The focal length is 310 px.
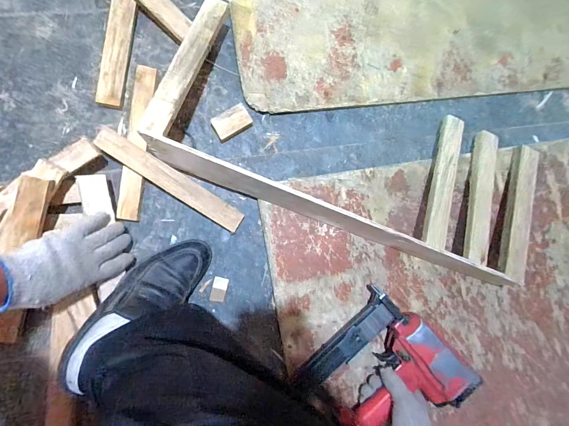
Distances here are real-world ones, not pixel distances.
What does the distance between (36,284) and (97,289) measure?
123mm

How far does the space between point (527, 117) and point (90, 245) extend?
37.00 inches

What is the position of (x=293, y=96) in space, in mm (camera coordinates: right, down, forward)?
(16, -224, 591)

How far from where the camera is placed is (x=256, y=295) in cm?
57.5

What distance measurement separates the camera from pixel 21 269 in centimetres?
37.6

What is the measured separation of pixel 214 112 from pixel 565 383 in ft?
2.899

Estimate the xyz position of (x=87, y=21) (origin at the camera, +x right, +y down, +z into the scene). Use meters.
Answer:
(-0.364, -0.355, 0.568)

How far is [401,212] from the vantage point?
607mm

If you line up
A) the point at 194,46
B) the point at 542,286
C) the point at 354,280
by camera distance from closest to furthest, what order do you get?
the point at 194,46
the point at 354,280
the point at 542,286

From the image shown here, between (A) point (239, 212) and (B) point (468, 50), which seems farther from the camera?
(B) point (468, 50)

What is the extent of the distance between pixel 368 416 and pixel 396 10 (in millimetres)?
788

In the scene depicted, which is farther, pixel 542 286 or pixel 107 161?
pixel 542 286

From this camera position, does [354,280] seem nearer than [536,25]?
Yes

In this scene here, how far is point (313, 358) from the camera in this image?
550mm

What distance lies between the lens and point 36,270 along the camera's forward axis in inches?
15.42

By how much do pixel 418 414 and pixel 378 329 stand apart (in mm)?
136

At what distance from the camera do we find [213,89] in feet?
1.921

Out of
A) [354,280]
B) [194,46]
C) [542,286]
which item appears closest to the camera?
[194,46]

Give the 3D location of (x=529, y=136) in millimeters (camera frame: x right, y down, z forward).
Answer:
(563, -175, 706)

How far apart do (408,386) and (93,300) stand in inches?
21.51

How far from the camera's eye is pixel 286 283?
56.2cm

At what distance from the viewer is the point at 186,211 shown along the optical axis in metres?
0.564

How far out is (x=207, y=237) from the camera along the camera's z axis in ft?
1.861
